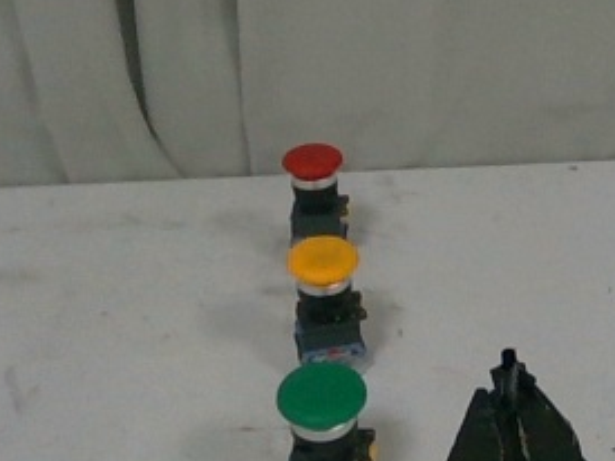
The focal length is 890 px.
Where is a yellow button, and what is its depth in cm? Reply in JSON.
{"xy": [320, 260], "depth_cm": 46.3}
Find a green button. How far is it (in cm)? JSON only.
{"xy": [327, 394], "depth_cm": 37.1}
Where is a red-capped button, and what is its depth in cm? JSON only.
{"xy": [311, 162], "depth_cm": 55.5}
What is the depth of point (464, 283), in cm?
56.9
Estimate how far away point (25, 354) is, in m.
0.521
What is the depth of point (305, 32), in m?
0.610
